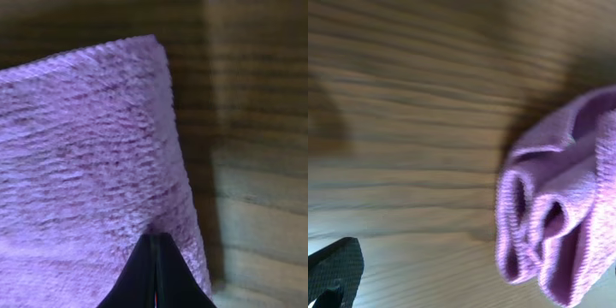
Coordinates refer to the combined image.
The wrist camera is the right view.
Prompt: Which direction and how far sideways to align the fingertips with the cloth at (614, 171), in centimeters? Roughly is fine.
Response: Right: 7 centimeters.

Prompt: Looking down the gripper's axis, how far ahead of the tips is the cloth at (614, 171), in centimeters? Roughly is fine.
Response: 6 centimeters.

